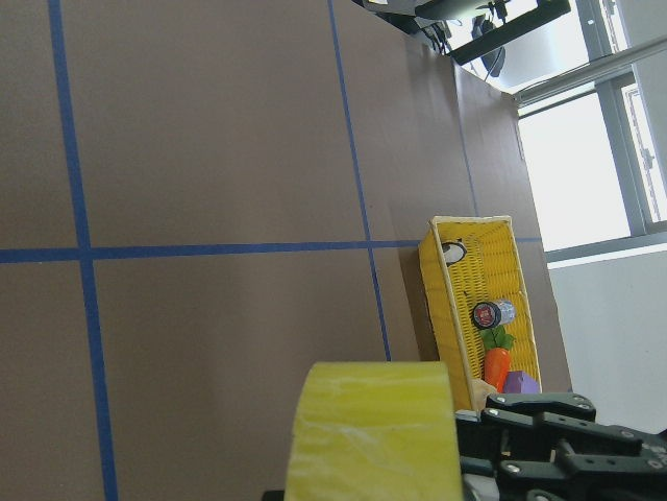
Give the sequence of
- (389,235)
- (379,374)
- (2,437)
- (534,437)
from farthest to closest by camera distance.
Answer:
(389,235), (2,437), (534,437), (379,374)

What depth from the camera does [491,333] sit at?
35.23 inches

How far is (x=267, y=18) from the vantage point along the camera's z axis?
0.609m

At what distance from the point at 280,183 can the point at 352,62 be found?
28.5cm

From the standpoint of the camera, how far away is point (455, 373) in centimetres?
72.9

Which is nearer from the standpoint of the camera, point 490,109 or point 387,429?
point 387,429

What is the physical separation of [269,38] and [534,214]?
923 millimetres

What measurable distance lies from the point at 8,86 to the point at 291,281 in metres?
0.319

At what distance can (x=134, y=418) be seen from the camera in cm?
39.5

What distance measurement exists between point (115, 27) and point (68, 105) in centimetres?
9.9

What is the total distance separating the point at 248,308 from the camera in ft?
1.653

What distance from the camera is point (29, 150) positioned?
1.215ft

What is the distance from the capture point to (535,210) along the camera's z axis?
1.293 meters

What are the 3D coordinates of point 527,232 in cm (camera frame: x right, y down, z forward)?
(48.9, -5.1, 121.7)

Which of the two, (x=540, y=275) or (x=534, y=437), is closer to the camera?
(x=534, y=437)

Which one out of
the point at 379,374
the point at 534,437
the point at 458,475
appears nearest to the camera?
the point at 458,475

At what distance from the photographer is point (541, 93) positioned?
132.9 centimetres

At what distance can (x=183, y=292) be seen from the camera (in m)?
0.450

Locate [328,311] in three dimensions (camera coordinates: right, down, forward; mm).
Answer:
(-6, 73, 599)

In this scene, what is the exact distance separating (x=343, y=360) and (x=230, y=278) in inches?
7.60

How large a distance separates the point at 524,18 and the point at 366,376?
1076 millimetres

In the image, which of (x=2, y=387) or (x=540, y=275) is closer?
(x=2, y=387)

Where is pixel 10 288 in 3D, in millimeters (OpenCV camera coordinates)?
(-230, 26, 344)
